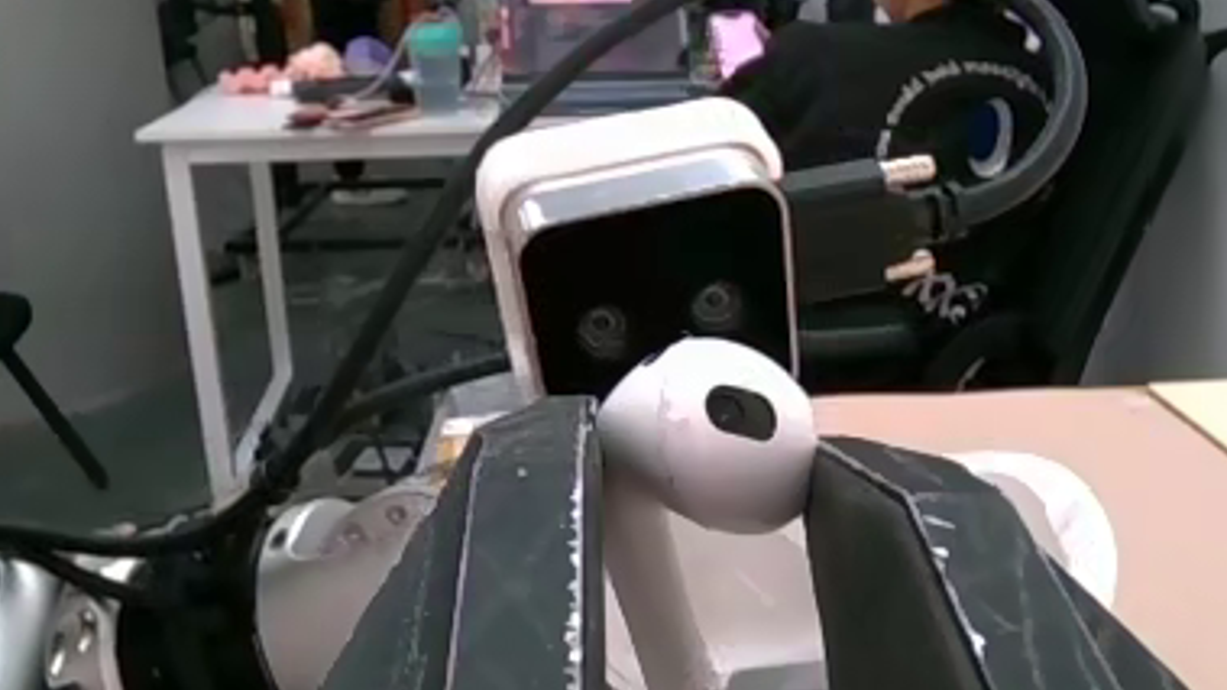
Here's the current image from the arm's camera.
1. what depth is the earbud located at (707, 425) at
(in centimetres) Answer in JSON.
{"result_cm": 10.1}
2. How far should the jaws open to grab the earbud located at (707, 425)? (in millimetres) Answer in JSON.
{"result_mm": 17}
